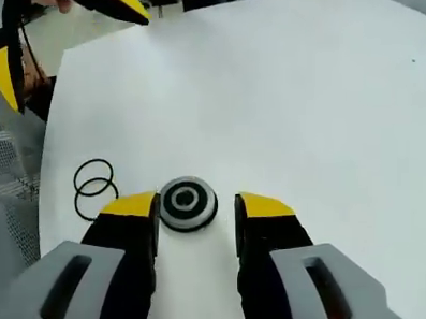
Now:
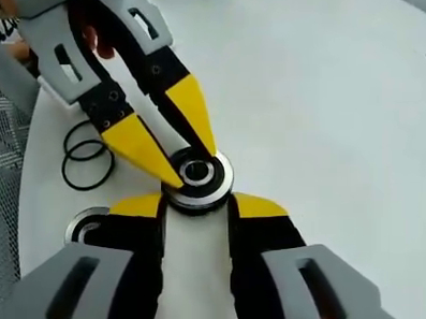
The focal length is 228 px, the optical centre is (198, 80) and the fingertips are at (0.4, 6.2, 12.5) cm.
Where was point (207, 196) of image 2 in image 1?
[194, 217]
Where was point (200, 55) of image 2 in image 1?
[194, 78]
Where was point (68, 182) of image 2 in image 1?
[80, 214]
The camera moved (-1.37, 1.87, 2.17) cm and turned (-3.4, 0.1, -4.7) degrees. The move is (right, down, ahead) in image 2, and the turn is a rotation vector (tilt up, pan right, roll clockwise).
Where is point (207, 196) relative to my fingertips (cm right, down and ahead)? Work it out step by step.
Same point in image 1: (194, 217)
Lens distortion: too large to triangulate
Estimated depth ≈ 11.2 cm
Right of the camera ≈ 0.5 cm
Down from the camera ≈ 6.3 cm
From the fingertips = (right, down, depth) - fingertips = (0.5, 6.3, 11.2) - (0.4, 6.2, 12.5) = (0.1, 0.1, -1.3) cm
Between the fingers? yes
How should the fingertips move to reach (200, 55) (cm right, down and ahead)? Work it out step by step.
Same point in image 1: (194, 78)
Lens distortion: small
Corrected for the turn = (194, 78) rotated by (3.4, -0.1, 4.7) degrees = (194, 64)
Disparity in y = 64 - 55 = 9 px, too small to triangulate
Estimated depth ≈ 25.3 cm
Right of the camera = (x - centre x) × depth / focal length = (200 - 198) × 25.3 / 228 = 0.2 cm
Down from the camera = (y - centre y) × depth / focal length = (55 - 80) × 25.3 / 228 = -2.8 cm
From the fingertips = (right, down, depth) - fingertips = (0.2, -2.8, 25.3) - (0.4, 6.2, 12.5) = (-0.2, -9.0, 12.8) cm
Between the fingers? no
